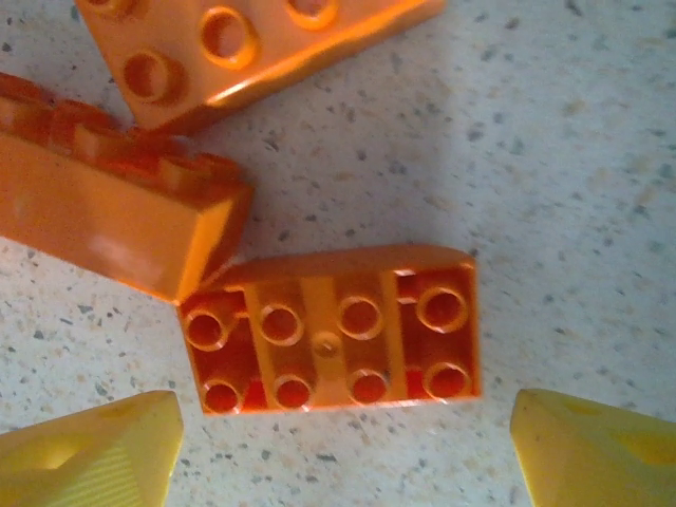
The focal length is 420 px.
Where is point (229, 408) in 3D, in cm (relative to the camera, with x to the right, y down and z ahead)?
(-2.4, 3.3, 9.0)

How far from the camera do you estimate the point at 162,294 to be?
0.075 m

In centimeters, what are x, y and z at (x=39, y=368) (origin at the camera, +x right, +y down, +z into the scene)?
(-8.8, 3.2, 12.0)

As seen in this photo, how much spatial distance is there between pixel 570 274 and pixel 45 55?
0.439 ft

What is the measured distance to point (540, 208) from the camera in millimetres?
95

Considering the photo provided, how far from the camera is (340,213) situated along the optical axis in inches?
3.92

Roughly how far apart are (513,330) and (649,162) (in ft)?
0.158

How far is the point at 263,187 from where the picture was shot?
9.9 centimetres

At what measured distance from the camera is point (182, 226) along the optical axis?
7.1cm

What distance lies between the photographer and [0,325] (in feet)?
0.383

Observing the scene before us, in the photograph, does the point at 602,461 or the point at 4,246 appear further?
the point at 4,246

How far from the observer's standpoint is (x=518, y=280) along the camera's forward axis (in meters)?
0.100

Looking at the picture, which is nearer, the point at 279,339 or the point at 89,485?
the point at 89,485

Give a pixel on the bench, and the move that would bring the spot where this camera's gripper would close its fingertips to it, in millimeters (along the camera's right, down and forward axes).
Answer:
(570, 160), offset (50, -56, -1)

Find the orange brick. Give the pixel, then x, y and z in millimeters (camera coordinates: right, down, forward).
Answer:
(333, 334), at (-1, 16, 86)

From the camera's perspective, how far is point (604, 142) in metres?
0.090

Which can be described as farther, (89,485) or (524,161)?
(524,161)

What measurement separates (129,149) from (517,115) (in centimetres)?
8.0

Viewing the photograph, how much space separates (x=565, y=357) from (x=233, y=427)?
9.3 cm
